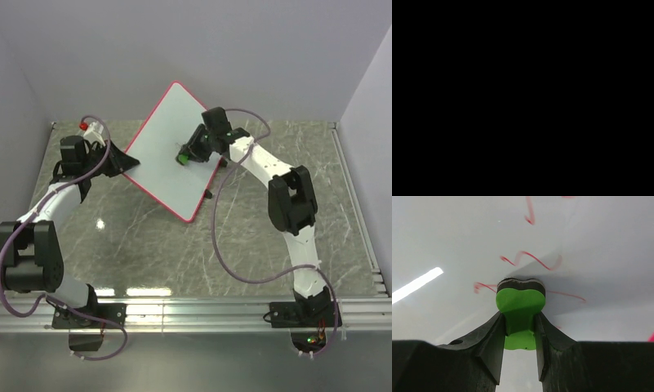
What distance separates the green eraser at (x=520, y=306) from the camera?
From the look of it, the green eraser at (x=520, y=306) is 11.9 cm from the camera.
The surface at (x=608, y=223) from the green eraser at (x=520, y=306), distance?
As the crow flies, the surface at (x=608, y=223) to the green eraser at (x=520, y=306) is 7.9 cm.
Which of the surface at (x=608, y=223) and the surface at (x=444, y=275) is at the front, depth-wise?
Comparing the surface at (x=608, y=223) with the surface at (x=444, y=275), the nearer to the camera is the surface at (x=608, y=223).
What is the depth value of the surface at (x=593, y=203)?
The surface at (x=593, y=203) lies at roughly 9.1 cm from the camera.
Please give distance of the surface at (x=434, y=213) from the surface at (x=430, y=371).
The distance separating the surface at (x=434, y=213) and the surface at (x=430, y=371) is roughly 10.7 cm.
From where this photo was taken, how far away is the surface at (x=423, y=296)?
From the look of it, the surface at (x=423, y=296) is 15.5 cm from the camera.
